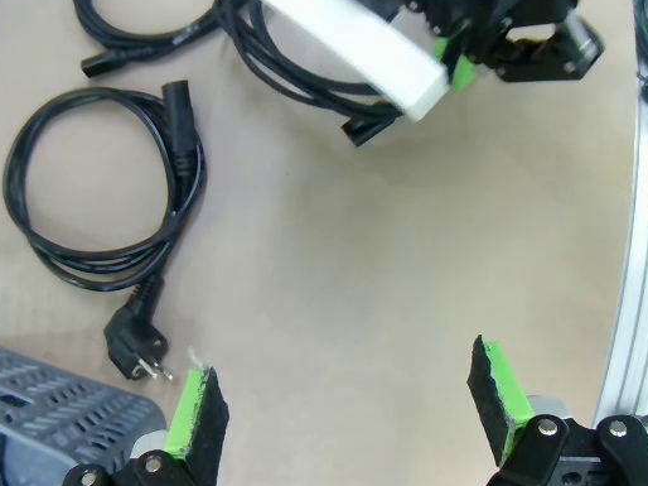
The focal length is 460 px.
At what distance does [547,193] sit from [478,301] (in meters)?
0.091

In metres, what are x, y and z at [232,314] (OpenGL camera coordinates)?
(-0.060, -0.046, -0.292)

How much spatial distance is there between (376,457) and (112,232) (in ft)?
0.779

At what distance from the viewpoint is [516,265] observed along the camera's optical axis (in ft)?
0.953

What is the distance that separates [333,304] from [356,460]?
10.9cm

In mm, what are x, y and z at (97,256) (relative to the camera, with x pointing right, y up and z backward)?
(-148, -8, -275)

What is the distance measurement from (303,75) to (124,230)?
0.159 meters

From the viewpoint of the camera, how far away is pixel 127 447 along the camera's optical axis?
22.1 centimetres

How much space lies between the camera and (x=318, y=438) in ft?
0.945

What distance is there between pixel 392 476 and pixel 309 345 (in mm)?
111

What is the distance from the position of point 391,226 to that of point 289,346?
10.2 cm

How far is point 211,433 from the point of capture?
120 mm

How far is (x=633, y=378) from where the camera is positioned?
0.425 meters

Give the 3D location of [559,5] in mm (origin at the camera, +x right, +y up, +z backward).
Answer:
(96, 100, -155)

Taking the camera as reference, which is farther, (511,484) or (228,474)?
(228,474)

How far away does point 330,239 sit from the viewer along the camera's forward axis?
0.293 m

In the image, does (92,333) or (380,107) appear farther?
(92,333)

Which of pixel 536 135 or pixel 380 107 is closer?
pixel 380 107

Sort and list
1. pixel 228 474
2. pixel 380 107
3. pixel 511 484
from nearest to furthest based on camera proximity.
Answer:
pixel 511 484 < pixel 380 107 < pixel 228 474

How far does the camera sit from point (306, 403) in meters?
0.289

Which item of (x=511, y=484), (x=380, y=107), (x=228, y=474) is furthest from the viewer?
(x=228, y=474)

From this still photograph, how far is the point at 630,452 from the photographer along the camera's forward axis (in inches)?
2.98

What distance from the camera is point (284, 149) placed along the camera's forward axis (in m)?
0.296
